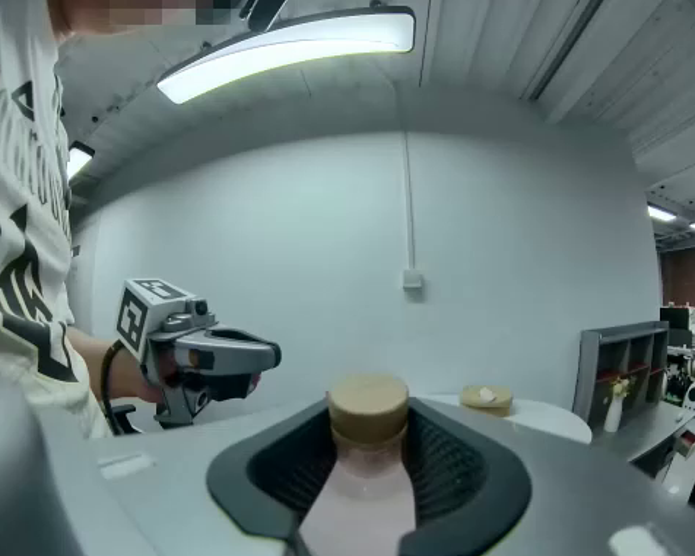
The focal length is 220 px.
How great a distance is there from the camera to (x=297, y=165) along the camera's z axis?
1270 millimetres

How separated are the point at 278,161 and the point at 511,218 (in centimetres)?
142.3

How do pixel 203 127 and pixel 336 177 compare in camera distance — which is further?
pixel 203 127

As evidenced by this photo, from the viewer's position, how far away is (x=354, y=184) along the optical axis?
3.885 feet

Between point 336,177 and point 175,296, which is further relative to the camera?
point 336,177

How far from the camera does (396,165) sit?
3.773ft

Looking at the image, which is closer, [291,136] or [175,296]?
[175,296]

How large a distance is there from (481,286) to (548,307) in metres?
0.434

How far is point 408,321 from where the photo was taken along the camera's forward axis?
1.054 metres

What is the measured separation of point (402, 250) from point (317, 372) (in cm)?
78.7

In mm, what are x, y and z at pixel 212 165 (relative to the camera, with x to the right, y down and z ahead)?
(-994, -823, 1422)

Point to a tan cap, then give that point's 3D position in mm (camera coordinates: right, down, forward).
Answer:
(370, 404), at (9, 54, 85)

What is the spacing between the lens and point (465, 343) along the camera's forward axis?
986 mm

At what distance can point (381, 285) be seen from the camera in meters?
1.098

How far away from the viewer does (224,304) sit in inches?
50.35

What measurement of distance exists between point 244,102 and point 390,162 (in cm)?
124.4

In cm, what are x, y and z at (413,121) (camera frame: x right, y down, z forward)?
(38.2, -96.3, 116.2)

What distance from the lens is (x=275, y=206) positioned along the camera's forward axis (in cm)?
126.7
